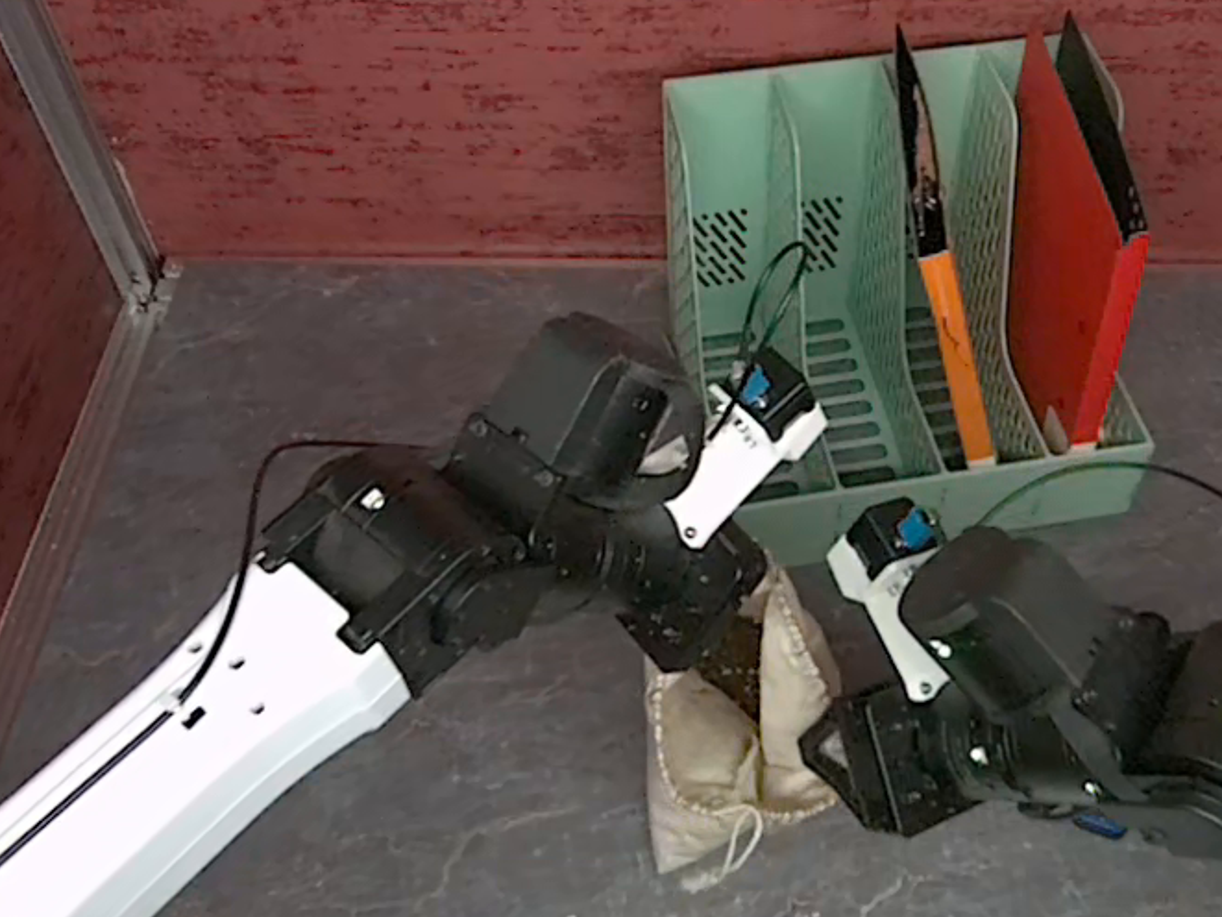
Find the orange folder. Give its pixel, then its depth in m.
(916, 115), 0.902 m
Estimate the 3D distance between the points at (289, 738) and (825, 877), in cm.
52.3
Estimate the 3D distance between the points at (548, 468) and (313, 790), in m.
0.513
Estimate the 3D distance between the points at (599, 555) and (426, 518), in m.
0.105
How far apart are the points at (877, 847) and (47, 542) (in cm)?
71.4
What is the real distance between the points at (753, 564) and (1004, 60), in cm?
55.3
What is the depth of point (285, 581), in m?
0.473
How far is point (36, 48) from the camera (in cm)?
105.2
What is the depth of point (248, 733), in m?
0.443
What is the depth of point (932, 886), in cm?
88.4
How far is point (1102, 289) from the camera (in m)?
0.862
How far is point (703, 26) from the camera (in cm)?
106.6
